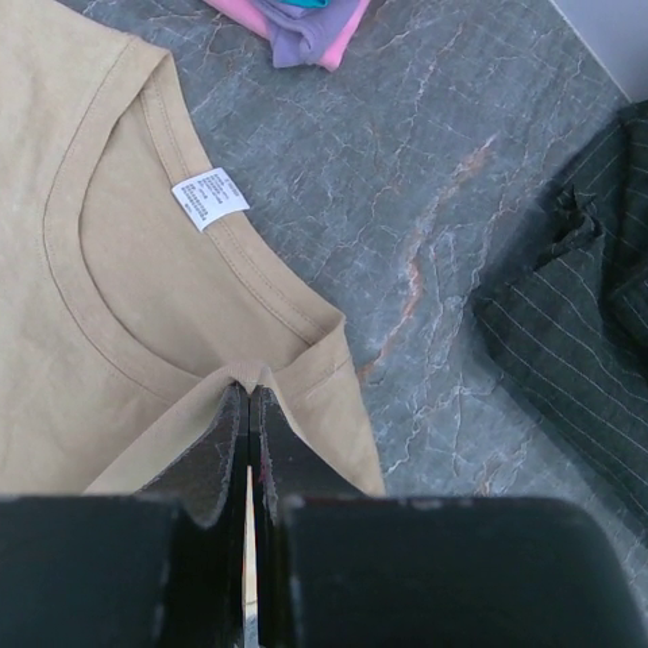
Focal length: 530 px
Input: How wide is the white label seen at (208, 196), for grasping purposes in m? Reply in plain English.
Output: roughly 0.030 meters
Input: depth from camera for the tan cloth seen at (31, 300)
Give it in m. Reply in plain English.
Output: The camera is 0.267 meters from the tan cloth seen at (31, 300).
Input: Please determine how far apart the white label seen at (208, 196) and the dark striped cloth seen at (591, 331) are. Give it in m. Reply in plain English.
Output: Straight line: 0.200 meters.
